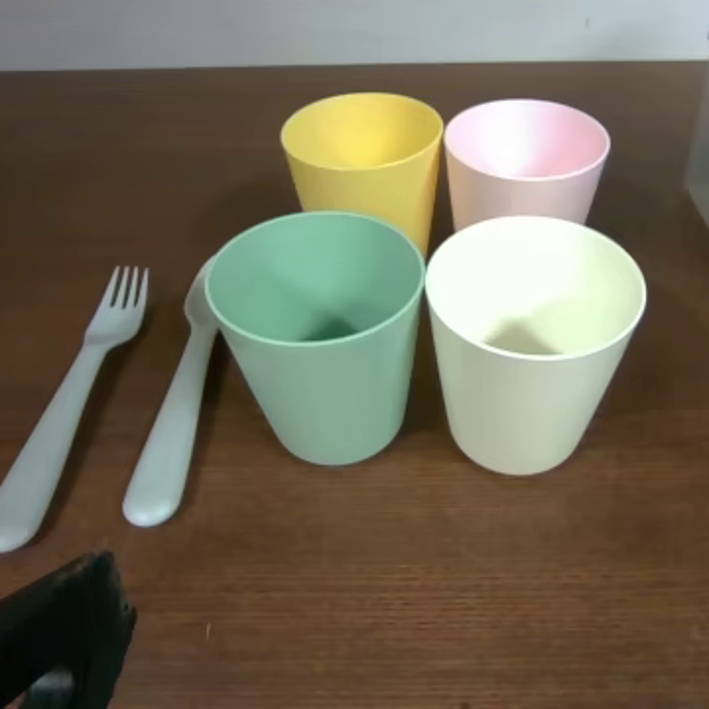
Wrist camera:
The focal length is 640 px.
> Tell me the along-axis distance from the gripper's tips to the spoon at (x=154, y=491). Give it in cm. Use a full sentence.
The forward offset of the spoon at (x=154, y=491) from the gripper's fingertips along the gripper's axis is 13.4 centimeters.
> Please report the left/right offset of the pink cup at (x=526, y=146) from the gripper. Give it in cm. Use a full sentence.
The sideways correction needed to align the end effector with the pink cup at (x=526, y=146) is 4.5 centimeters right.
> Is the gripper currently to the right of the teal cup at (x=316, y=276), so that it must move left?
yes
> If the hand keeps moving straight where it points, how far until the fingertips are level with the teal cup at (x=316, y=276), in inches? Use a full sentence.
Only counting the approach direction, the teal cup at (x=316, y=276) is forward of the fingertip plane by 7.3 inches.
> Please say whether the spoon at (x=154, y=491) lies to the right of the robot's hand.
no
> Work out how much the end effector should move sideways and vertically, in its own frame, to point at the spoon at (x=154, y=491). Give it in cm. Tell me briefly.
Move 11.4 centimeters left and 8.8 centimeters down.
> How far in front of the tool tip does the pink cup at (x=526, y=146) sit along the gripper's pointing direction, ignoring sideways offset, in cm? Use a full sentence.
To be level with the pink cup at (x=526, y=146), the gripper must still advance 27.5 centimeters.
